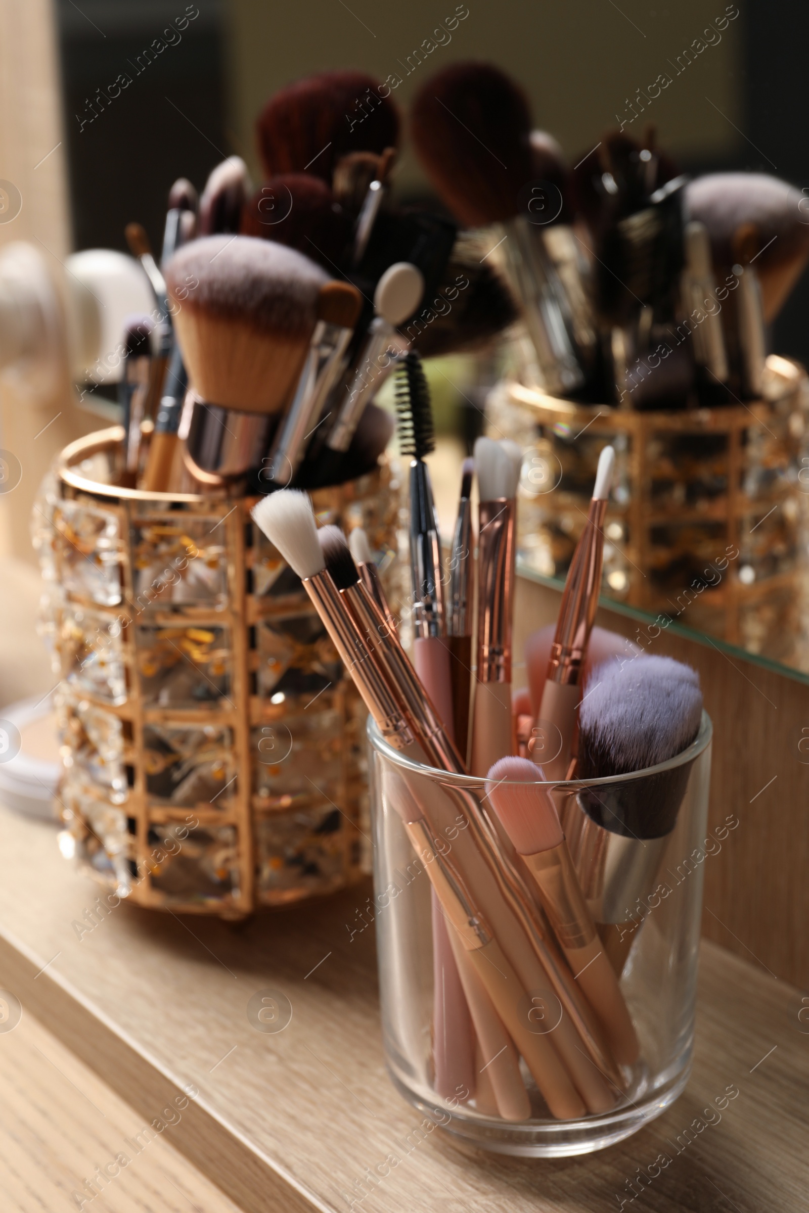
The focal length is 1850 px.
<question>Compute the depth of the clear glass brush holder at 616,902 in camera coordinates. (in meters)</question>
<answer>0.431 m.</answer>
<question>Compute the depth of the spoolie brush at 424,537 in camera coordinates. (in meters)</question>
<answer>0.446 m.</answer>
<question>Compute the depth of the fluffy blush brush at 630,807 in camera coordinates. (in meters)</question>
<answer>0.419 m.</answer>
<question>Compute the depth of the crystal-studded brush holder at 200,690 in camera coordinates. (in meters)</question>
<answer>0.503 m.</answer>
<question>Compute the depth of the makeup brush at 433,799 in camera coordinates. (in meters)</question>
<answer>0.424 m.</answer>
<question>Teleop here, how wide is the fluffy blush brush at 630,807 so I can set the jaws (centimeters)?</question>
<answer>2.4 cm.</answer>
